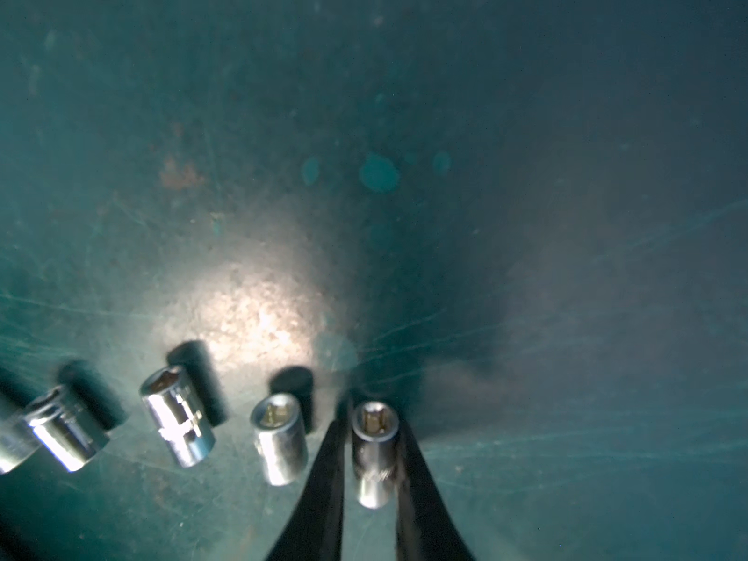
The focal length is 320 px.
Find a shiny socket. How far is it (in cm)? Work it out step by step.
Location: (277, 421)
Opposite edges: (255, 444), (305, 434)
Span in pixels = sqrt((305 - 255)^2 + (444 - 434)^2) = 51 px
Actual span: about 1.3 cm
Depth = focal length * actual span / span in pixels = 320 * 1.3 / 51 = 8.2 cm
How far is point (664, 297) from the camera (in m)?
0.072
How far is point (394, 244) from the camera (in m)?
0.072
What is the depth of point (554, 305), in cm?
7.5
